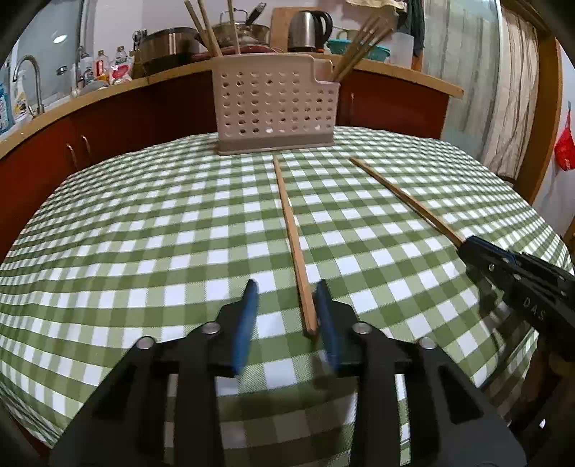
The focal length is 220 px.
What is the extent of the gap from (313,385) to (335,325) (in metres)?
0.038

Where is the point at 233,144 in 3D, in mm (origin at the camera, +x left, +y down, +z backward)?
(78, -126, -297)

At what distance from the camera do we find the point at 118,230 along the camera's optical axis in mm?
173

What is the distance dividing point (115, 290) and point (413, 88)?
0.811 metres

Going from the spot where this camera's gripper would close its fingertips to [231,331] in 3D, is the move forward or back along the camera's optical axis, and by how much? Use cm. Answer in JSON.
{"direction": "back", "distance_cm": 5.2}

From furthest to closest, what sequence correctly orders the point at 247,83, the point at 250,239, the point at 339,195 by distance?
the point at 247,83, the point at 339,195, the point at 250,239

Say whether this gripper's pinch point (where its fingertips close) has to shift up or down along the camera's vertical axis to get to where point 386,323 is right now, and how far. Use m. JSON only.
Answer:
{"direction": "down", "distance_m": 0.019}

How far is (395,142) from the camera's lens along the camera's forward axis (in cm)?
39.3

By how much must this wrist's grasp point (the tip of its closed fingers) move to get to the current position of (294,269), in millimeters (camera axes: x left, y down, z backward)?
(-5, -10, -13)

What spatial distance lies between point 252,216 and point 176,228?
6.9 cm

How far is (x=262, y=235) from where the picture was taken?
6.76 inches

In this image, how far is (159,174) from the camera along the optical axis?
26.4 cm

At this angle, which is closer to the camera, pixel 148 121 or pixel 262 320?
pixel 262 320

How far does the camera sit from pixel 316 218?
18.9cm

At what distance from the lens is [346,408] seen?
0.078 meters

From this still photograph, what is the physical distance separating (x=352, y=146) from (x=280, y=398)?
364 mm

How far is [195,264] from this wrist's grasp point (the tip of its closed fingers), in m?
0.068

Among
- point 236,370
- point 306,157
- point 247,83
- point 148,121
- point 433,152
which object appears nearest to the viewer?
point 236,370

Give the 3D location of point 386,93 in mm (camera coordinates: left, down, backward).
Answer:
(-307, -429, -542)

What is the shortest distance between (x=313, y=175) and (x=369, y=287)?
6.24 inches

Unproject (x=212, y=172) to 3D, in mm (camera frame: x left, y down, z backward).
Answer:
(94, -73, -258)

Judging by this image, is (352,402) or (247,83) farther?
(247,83)

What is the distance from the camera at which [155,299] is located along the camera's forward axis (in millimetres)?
121

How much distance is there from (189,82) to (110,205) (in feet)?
2.135

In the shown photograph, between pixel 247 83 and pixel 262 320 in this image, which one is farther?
pixel 247 83

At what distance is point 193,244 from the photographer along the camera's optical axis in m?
0.162

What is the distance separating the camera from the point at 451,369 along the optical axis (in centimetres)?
4.9
